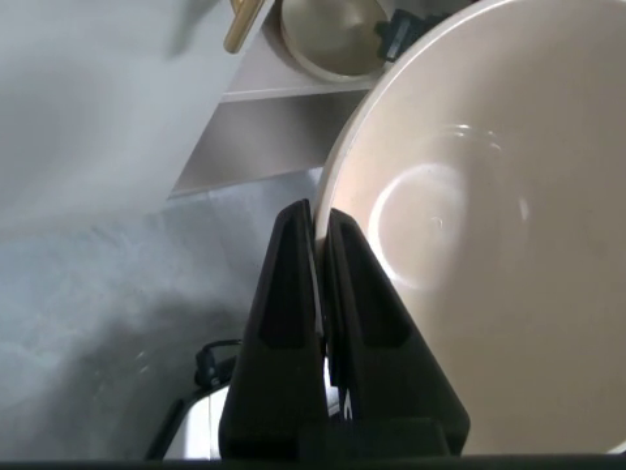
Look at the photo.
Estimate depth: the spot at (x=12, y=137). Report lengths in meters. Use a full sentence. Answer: The distance between the lens and the spot at (x=12, y=137) is 0.314 meters.
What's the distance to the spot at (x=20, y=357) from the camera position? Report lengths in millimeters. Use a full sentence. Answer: Along the camera's viewing axis, the spot at (x=20, y=357) is 608 millimeters out.
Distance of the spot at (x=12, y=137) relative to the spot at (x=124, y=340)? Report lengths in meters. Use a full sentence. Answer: The spot at (x=12, y=137) lies at a distance from the spot at (x=124, y=340) of about 0.460 meters.
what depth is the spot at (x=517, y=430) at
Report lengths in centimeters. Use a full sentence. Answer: Along the camera's viewing axis, the spot at (x=517, y=430) is 15.0 centimeters out.
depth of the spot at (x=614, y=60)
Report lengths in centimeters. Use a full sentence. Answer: In this image, the depth of the spot at (x=614, y=60) is roughly 13.2 centimeters.
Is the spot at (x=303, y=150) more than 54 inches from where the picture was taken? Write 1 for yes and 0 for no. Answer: 0
